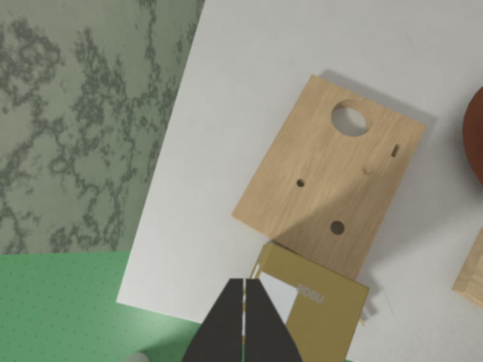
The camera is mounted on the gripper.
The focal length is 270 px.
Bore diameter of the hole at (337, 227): 16 mm
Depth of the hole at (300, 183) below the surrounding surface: 13 mm
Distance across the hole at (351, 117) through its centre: 52 mm
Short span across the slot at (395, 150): 5 mm
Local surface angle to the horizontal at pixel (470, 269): 90°
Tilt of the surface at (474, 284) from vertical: 90°
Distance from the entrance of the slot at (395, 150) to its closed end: 9 mm
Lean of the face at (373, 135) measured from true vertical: 90°
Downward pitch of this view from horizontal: 76°
